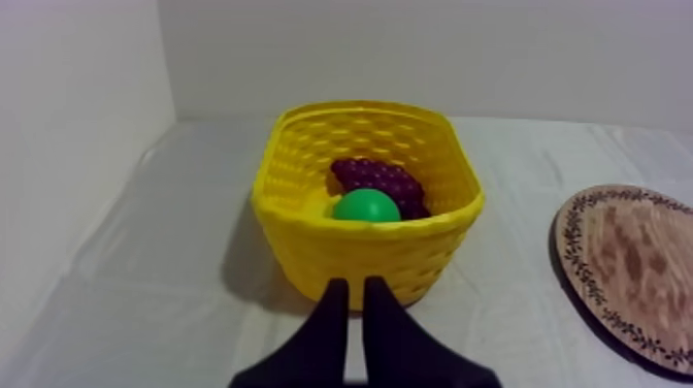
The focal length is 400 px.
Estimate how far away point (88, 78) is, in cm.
43.0
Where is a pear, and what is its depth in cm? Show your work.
Position in the image: (366, 205)
Endpoints: (335, 205), (395, 205)
Size in the image = 395 - 335 = 60 px
Actual size ≈ 5.8 cm
Depth = focal length * actual size / size in the image = 400 * 5.8 / 60 = 38.7 cm
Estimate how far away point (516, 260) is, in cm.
38.1
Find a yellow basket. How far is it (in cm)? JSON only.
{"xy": [361, 258], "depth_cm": 29.1}
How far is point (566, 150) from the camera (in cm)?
56.0
